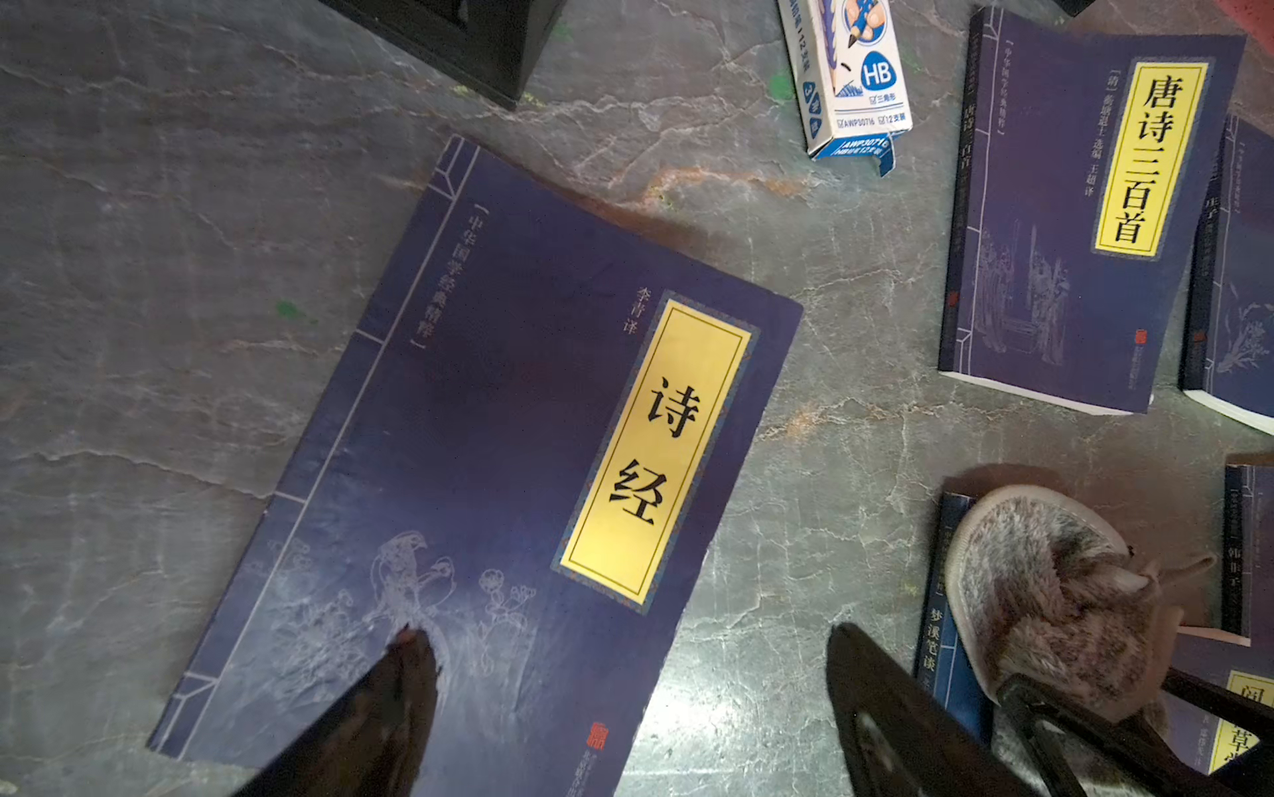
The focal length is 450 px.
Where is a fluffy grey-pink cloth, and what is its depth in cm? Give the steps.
Position in the image: (1047, 586)
Opposite edges: (1045, 684), (1092, 509)
Size in pixels = √((1092 - 1045)² + (684 - 509)²) = 181 px
True size ≈ 9.0 cm
Depth = focal length · true size / size in pixels = 450 · 9.0 / 181 = 22.4 cm
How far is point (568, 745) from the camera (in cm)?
14.1
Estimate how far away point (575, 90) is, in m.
0.17
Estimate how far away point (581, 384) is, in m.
0.15
